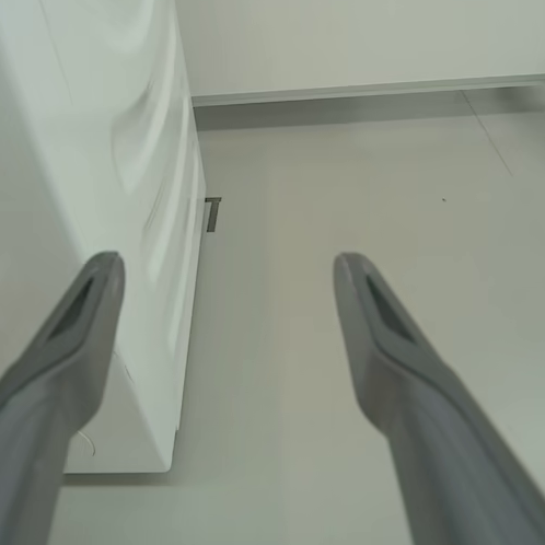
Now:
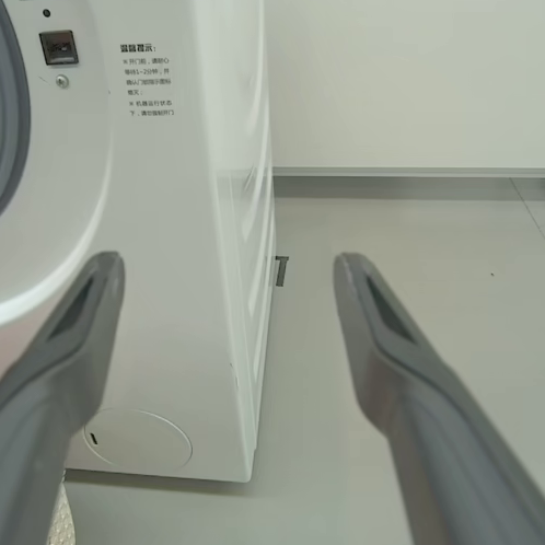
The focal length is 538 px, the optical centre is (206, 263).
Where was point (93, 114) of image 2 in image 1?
out of view
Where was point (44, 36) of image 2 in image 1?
out of view
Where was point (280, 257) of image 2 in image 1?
[211, 199]
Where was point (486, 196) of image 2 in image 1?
[436, 113]
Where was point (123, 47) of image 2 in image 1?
out of view
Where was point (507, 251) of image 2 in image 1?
[459, 173]
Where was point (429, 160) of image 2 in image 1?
[371, 76]
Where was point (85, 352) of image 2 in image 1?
on the gripper
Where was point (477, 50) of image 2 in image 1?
out of view
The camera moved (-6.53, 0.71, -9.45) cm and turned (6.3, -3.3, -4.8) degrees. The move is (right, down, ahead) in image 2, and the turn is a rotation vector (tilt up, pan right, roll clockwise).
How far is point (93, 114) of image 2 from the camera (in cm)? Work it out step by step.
Same point in image 1: out of view, so can't triangulate
Depth by eye ≈ 34.1 cm
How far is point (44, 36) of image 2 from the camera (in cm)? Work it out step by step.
Same point in image 1: out of view, so can't triangulate
Depth by eye ≈ 31.9 cm
